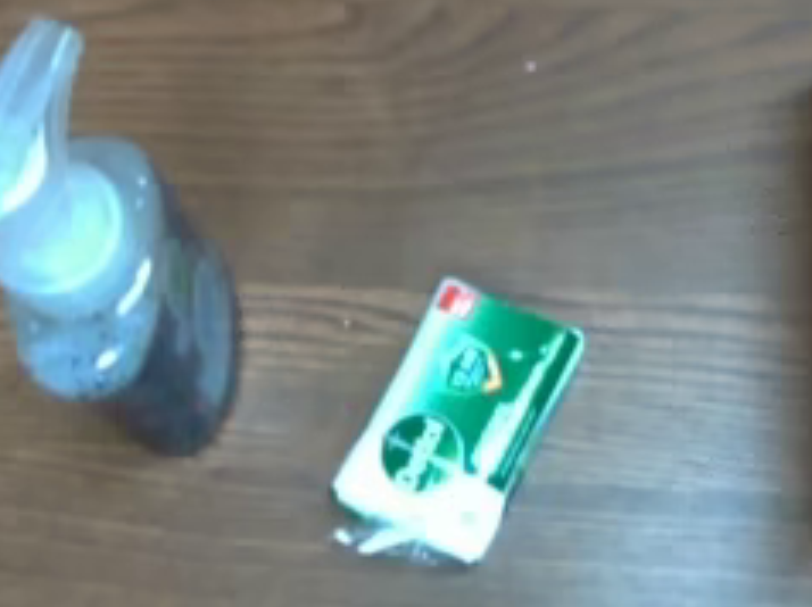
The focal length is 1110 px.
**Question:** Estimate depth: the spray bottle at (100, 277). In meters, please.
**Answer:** 0.31 meters or so.

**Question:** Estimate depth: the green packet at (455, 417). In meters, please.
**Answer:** 0.38 meters or so.

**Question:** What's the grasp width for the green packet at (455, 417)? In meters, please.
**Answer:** Best guess: 0.05 meters.

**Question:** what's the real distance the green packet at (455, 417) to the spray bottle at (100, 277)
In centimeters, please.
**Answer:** ~13 centimeters

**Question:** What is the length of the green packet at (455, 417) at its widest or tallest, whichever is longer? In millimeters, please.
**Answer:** I'd guess 94 millimeters.

